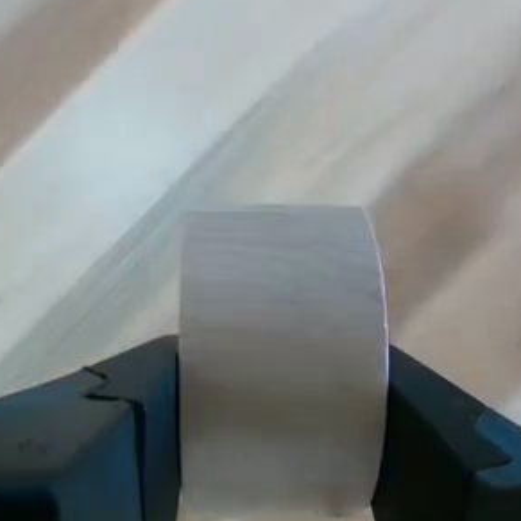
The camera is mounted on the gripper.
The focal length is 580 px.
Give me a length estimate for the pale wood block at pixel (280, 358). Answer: Roughly 4.9 cm
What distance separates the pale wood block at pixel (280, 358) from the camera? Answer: Roughly 8.5 cm
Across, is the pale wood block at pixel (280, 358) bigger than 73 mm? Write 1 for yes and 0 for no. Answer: 0
